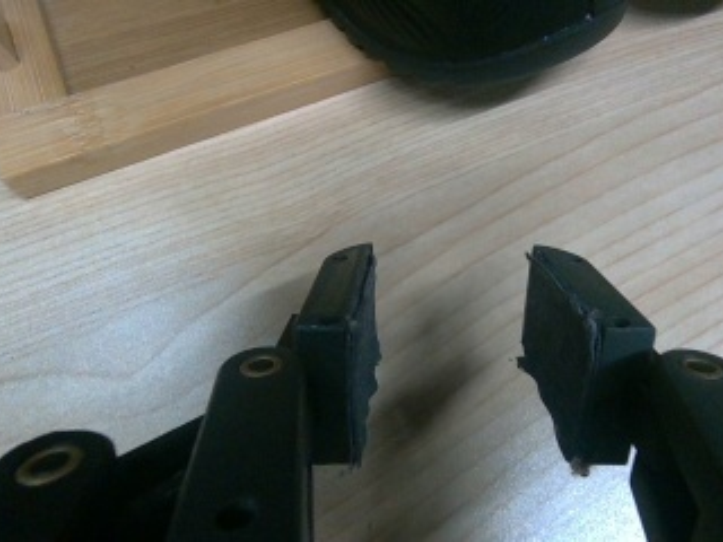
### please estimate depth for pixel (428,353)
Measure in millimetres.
123 mm from the camera.

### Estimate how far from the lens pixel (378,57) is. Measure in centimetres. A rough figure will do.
The depth is 15 cm.

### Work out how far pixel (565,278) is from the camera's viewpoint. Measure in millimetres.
I'd say 80 mm.

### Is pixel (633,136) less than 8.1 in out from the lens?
yes

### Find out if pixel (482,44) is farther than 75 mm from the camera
yes

